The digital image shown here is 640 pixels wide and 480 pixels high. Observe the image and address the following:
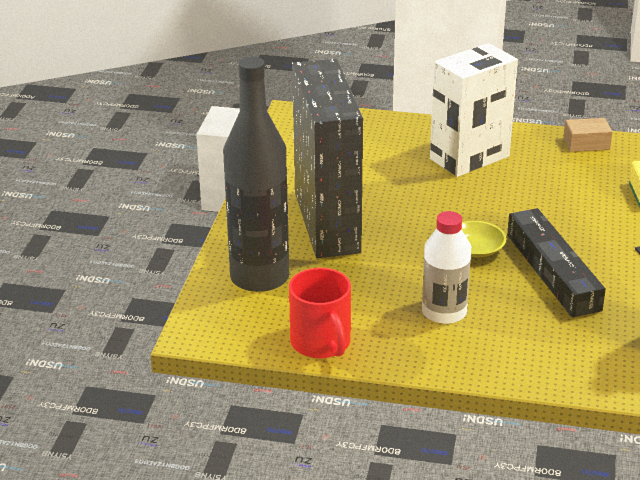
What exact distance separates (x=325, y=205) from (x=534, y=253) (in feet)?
0.897

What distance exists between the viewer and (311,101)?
1672mm

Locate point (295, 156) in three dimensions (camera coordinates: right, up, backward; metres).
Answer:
(-0.033, 0.114, -1.827)

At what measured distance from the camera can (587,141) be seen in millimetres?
1953

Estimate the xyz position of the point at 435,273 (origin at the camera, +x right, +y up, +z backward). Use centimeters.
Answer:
(13.7, -4.0, -159.2)

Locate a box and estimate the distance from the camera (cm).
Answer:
(328, 157), 166.0 cm

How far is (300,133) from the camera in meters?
1.756

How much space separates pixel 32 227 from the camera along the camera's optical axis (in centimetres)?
346.6

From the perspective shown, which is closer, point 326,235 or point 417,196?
point 326,235

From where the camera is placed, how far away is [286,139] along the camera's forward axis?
1.997 metres

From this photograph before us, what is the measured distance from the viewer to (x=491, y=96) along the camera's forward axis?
186.7cm

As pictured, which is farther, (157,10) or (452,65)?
(157,10)

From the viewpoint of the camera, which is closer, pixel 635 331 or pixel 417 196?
pixel 635 331

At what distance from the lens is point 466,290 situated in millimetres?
1617

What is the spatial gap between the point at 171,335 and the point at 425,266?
0.316 m

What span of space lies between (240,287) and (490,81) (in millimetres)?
465

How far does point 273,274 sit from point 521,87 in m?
2.545

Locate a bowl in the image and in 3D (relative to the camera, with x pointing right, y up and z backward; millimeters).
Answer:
(483, 237), at (216, 3, -1773)

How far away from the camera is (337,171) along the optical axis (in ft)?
5.490
